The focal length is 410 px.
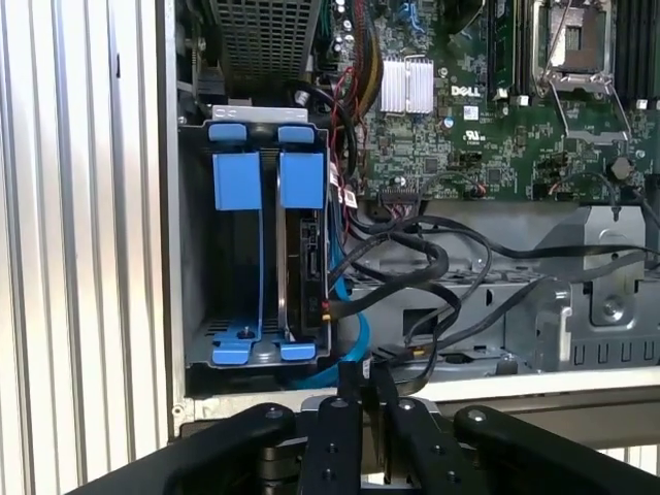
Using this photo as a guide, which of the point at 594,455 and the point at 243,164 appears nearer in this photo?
the point at 594,455

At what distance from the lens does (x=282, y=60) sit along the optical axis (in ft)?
0.843

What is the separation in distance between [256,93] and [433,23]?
0.530ft

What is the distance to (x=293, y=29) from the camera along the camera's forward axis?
8.52 inches

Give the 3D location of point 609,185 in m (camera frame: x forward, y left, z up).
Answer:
(0.374, -0.260, 0.063)

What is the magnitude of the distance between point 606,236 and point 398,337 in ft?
0.544

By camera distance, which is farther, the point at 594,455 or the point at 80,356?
the point at 80,356

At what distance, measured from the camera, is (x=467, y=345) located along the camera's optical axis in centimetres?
27.2

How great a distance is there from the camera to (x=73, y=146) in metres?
0.320

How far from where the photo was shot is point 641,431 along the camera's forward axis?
0.217 meters

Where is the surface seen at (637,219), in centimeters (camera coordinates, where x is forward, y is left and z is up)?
(28.9, -22.1, 2.4)

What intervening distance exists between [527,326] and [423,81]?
20.9cm

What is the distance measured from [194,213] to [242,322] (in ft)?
0.251

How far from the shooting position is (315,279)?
0.202m

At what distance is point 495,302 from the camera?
27.5 centimetres

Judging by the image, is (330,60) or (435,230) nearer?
(330,60)

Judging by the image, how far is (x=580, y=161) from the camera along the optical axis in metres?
0.371

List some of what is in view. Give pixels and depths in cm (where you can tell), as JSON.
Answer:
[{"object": "disk", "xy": [307, 259], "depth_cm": 20.2}, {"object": "blue wire", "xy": [358, 345]}]
